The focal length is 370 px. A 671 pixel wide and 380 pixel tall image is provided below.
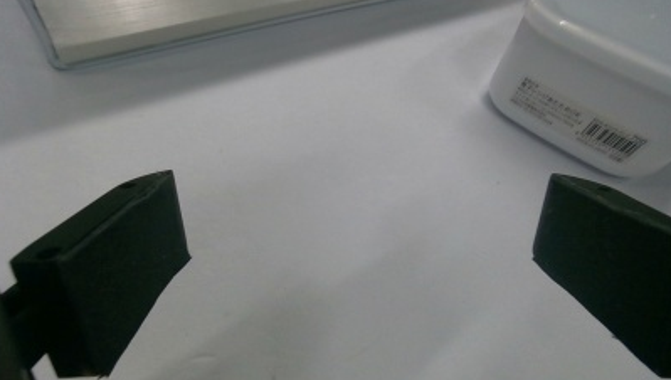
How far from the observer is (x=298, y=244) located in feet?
0.514

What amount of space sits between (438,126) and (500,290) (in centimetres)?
10.2

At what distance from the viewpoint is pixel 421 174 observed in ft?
0.634

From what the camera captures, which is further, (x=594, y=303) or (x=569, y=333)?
(x=569, y=333)

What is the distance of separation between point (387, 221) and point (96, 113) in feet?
0.514

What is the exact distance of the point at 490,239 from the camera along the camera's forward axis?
174mm

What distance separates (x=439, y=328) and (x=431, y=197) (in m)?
0.066

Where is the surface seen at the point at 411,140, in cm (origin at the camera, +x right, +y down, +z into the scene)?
(4.3, -2.8, 20.8)

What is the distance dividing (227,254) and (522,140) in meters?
0.183

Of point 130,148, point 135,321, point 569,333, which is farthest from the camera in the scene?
point 130,148

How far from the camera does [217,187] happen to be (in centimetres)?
16.9

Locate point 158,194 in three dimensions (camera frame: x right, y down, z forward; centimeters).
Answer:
(-3.9, 0.1, 8.0)

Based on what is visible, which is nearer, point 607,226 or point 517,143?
point 607,226

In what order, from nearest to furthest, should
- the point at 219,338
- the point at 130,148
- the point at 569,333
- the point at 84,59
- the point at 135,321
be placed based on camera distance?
1. the point at 135,321
2. the point at 219,338
3. the point at 569,333
4. the point at 130,148
5. the point at 84,59

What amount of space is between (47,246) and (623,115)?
0.234 metres

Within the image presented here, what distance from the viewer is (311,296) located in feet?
0.470

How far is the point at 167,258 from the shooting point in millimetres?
82

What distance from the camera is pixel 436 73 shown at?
254 millimetres

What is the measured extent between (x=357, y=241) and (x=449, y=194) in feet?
0.193

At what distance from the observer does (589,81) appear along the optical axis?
18.5 centimetres

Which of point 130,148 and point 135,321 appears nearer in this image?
point 135,321

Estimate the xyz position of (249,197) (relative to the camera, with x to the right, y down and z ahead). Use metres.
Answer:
(-0.039, 0.004, 0.168)

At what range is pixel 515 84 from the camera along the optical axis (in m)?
0.213
